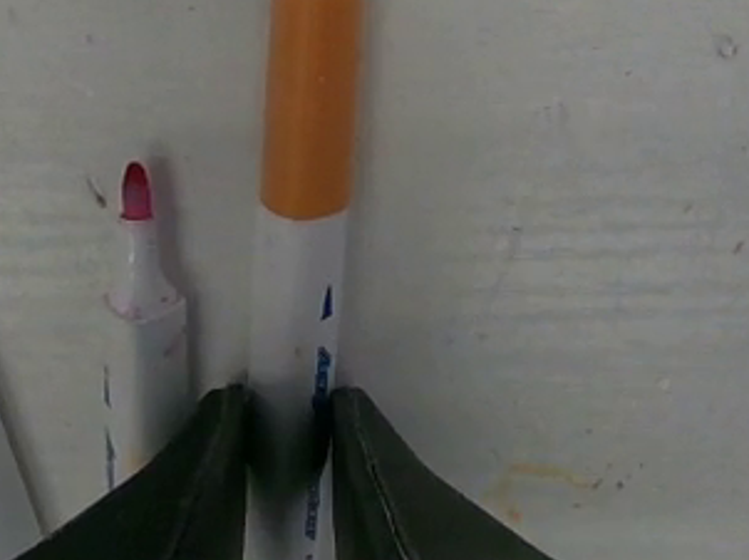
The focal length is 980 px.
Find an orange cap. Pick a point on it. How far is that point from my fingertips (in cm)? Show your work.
Where the fingertips would meet: pixel (285, 368), depth ≈ 14.9 cm
Orange cap: pixel (316, 18), depth ≈ 12.3 cm
Ahead = object depth − fingertip depth = 12.3 − 14.9 = -2.6 cm
Right of the fingertips ≈ 0.4 cm
Down from the fingertips ≈ -4.7 cm
Straight-line distance = √(ahead² + right² + down²) = √((-2.6)² + 0.4² + (-4.7)²) = 5.4 cm
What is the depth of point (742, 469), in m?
0.152
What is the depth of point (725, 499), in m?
0.154
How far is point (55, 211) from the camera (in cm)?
14.2
